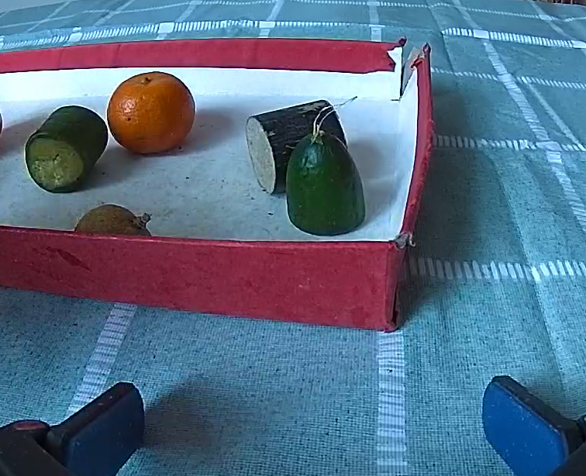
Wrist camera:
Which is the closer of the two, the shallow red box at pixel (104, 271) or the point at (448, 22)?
That's the shallow red box at pixel (104, 271).
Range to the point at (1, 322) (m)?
About 0.188 m.
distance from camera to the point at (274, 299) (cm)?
Roughly 17.6 cm from the viewpoint.
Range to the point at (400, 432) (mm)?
Roughly 147 mm.
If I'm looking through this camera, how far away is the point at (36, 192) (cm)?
25.6 cm.
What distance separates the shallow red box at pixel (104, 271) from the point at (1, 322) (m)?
Just about 0.048 m.
